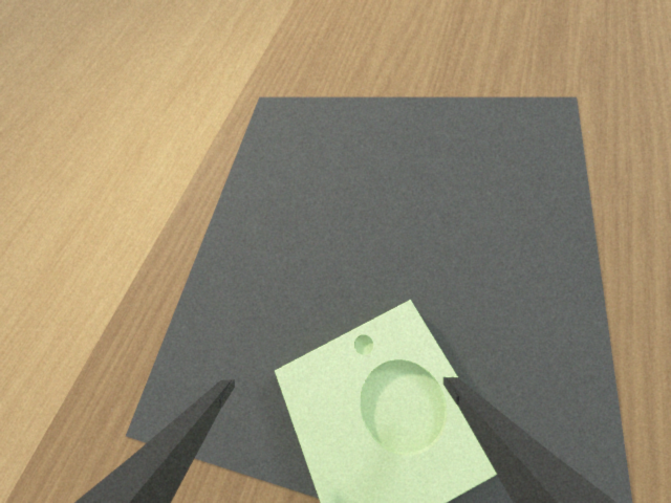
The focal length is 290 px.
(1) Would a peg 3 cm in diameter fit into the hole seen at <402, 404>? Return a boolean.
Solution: true
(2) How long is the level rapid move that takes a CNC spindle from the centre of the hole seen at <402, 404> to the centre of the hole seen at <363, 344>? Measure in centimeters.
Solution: ~4 cm
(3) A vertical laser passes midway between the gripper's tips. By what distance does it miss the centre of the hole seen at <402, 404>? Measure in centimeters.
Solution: ~3 cm
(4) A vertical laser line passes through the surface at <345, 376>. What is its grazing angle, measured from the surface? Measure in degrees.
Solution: ~90°
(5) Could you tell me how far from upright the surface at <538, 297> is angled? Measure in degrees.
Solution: ~90°
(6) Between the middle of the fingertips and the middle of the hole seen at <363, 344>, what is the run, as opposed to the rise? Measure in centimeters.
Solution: ~2 cm
